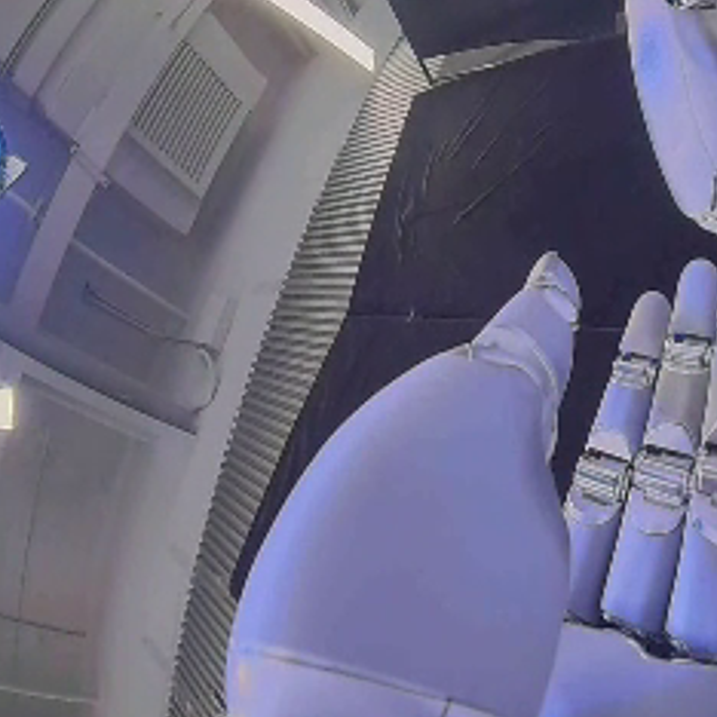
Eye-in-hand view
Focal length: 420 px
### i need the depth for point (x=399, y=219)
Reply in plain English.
About 4.3 feet from the camera.

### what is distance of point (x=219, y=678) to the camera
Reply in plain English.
Depth: 4.1 feet.

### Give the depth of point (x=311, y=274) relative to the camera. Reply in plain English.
5.4 feet or so.

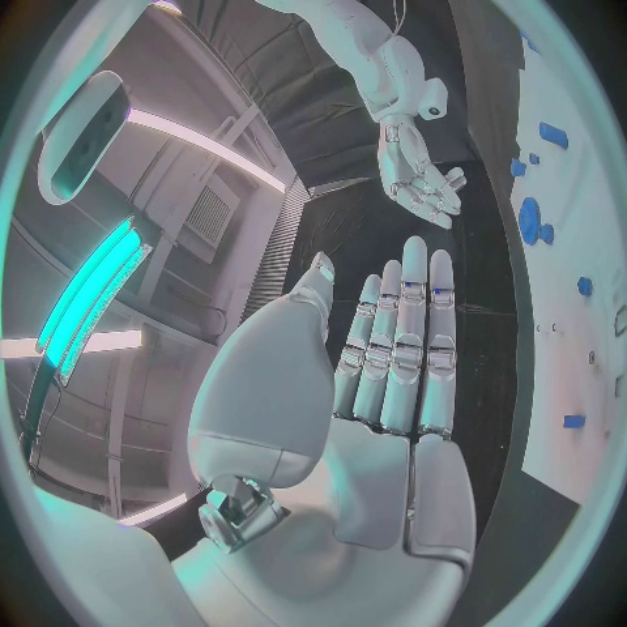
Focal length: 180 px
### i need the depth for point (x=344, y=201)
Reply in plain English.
About 4.0 feet from the camera.

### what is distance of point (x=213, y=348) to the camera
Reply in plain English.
Depth: 5.3 feet.

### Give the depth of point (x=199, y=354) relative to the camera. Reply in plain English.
5.6 feet or so.

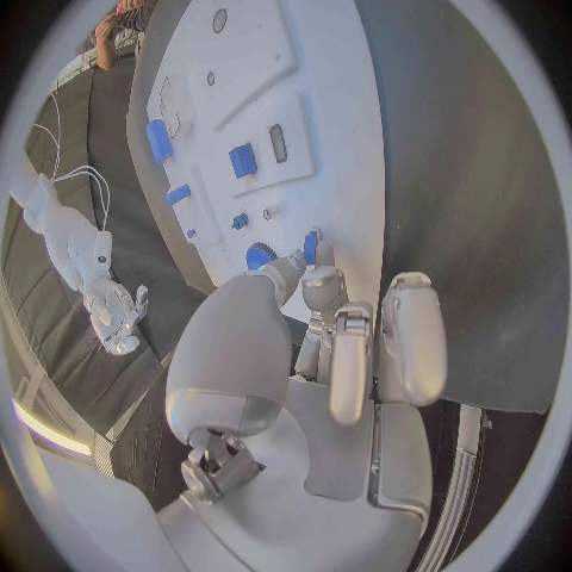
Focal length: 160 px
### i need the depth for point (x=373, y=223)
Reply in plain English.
About 0.4 feet from the camera.

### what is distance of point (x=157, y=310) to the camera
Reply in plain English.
Depth: 3.1 feet.

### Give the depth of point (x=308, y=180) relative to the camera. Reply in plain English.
0.4 feet or so.

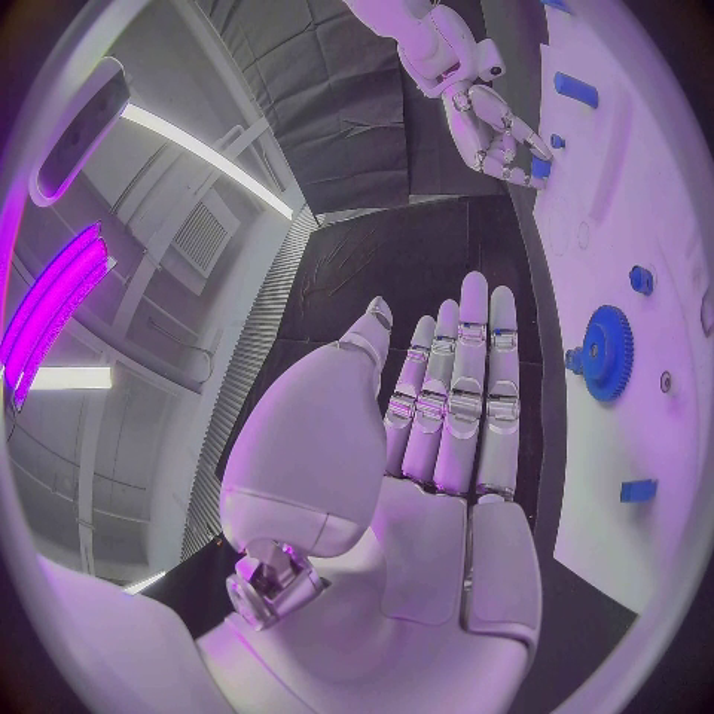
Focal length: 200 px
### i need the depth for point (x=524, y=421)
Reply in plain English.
About 1.8 feet from the camera.

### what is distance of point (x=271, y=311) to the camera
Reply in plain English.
Depth: 4.6 feet.

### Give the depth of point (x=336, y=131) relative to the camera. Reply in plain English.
2.9 feet or so.

